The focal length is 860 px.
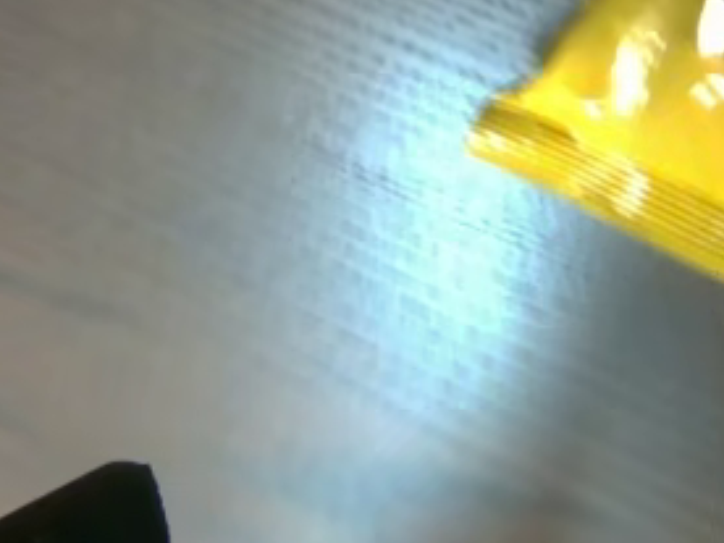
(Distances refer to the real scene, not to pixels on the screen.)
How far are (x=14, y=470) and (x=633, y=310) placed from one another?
8.75 inches

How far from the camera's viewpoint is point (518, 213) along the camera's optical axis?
202mm

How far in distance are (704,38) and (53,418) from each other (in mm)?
242

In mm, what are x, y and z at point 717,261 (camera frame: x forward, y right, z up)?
(159, 70, 2)

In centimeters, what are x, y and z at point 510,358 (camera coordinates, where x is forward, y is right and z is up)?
(22.3, 3.9, -2.3)

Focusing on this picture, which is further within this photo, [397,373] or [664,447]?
[397,373]

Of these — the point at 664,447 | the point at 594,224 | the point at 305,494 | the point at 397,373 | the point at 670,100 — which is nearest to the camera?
the point at 670,100

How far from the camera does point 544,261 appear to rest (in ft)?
0.676

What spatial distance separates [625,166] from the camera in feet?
0.507

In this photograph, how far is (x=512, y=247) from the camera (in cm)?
20.7

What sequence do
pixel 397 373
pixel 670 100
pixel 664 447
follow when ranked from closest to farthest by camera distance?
pixel 670 100
pixel 664 447
pixel 397 373

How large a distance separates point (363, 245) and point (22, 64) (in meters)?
0.098

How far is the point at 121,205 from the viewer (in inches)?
9.71

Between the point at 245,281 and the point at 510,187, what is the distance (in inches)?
3.22

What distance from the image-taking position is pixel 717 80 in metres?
0.133

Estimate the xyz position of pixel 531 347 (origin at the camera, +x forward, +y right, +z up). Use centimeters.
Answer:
(21.9, 4.4, -2.0)

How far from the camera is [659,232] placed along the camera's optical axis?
0.160 meters

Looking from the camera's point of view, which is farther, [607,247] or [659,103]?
[607,247]

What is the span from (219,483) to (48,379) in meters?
0.061

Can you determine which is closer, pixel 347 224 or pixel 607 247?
pixel 607 247

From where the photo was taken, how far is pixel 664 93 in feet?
0.458

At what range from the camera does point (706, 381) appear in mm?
205

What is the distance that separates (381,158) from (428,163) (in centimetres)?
1.2
